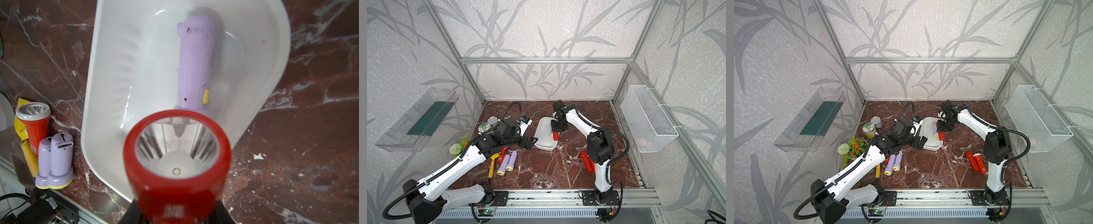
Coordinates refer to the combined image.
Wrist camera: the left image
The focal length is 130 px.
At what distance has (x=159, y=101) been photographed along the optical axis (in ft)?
0.63

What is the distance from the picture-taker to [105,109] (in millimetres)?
180

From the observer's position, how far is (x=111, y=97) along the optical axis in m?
0.18

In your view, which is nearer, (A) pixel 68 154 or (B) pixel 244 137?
(B) pixel 244 137

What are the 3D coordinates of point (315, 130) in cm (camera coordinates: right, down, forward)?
(16.0, 1.8, 14.4)

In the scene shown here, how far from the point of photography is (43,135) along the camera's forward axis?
0.29 metres

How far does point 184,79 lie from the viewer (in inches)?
5.39

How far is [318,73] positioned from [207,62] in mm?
116

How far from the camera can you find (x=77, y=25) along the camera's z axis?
8.12 inches

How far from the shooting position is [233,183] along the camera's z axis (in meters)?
0.19

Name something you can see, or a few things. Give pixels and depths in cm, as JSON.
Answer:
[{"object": "white-headed red flashlight", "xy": [35, 120], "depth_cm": 25.3}]

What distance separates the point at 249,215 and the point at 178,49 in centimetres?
25.6

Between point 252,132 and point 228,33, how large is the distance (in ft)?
0.38

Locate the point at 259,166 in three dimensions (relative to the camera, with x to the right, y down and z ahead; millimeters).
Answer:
(116, 70, 174)

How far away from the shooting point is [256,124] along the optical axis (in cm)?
16.2

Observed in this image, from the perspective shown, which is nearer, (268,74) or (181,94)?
(268,74)

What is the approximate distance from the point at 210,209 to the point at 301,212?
20.9 centimetres

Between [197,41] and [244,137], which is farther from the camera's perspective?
[244,137]
